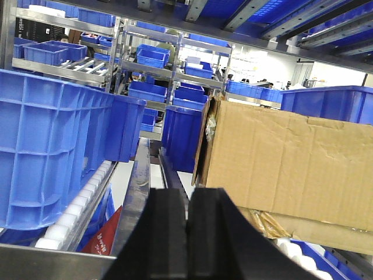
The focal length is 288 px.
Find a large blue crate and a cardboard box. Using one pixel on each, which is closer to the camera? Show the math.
Large blue crate: pixel (53, 152), depth ~ 31.0 cm
Cardboard box: pixel (291, 169), depth ~ 43.3 cm
Compare the depths: 31.0 < 43.3
Answer: large blue crate
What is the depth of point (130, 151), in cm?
74.7
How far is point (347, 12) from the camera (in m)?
0.785
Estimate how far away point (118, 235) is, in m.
0.313
